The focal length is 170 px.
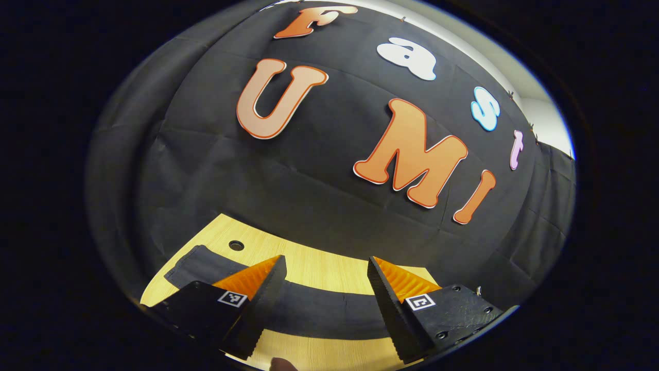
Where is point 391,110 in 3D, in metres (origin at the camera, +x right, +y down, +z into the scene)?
(0.189, -0.274, 0.422)

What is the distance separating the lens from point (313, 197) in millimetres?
565

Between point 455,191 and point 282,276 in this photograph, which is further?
point 455,191

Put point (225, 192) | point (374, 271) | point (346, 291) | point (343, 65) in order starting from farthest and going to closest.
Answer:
point (225, 192), point (346, 291), point (343, 65), point (374, 271)

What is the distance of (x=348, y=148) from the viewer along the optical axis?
47.5 centimetres

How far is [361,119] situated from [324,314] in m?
0.668

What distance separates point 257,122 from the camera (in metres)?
0.455

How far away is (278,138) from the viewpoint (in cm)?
47.9

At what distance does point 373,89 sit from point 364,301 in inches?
31.38

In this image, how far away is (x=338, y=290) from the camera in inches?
19.17

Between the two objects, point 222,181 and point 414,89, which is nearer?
point 414,89

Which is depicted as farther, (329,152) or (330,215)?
(330,215)

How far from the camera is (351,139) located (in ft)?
1.519

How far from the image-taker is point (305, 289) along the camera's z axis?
443 mm

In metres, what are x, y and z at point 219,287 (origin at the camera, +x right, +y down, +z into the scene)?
(-0.067, 0.068, 0.066)

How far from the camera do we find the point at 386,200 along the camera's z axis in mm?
545

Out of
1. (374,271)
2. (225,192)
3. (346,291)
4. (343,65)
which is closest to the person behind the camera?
(374,271)

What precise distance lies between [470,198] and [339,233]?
620mm

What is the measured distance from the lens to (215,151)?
1.701ft

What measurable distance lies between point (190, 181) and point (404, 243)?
3.275 feet

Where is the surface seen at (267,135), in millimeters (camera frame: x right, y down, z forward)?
(-190, -191, 466)

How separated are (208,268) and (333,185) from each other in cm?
51.0

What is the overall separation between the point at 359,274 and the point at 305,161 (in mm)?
572
